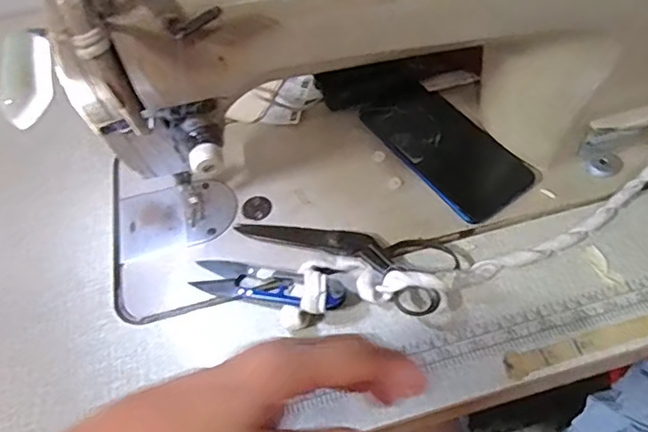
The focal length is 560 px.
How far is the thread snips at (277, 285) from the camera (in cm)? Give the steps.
Edges: (191, 282), (345, 301)
Actual size parallel to the image plane ≈ 11.3 cm
Size in the image = √((345 − 191)² + (301 − 282)²) = 155 px
Depth = focal length × actual size / size in the image = 560 × 11.3 / 155 = 40.8 cm
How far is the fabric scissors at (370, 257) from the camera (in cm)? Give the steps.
Edges: (237, 224), (426, 315)
Actual size parallel to the image plane ≈ 15.6 cm
Size in the image = √((426 − 237)² + (315 − 224)²) = 210 px
Depth = focal length × actual size / size in the image = 560 × 15.6 / 210 = 41.6 cm
